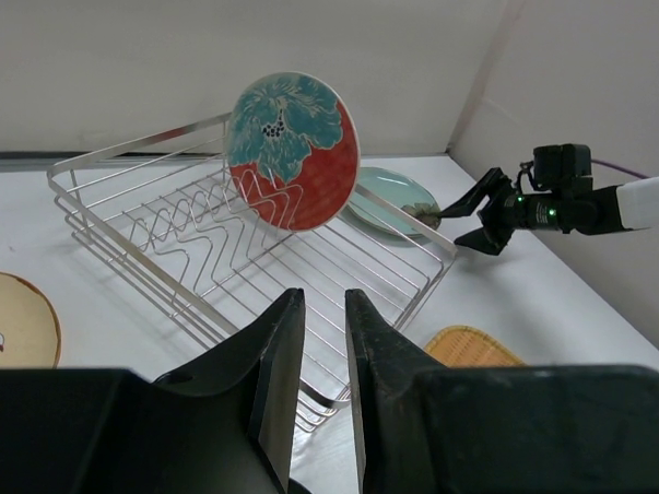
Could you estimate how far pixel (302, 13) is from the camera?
681 mm

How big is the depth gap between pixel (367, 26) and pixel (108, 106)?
117 mm

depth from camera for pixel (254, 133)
610 mm

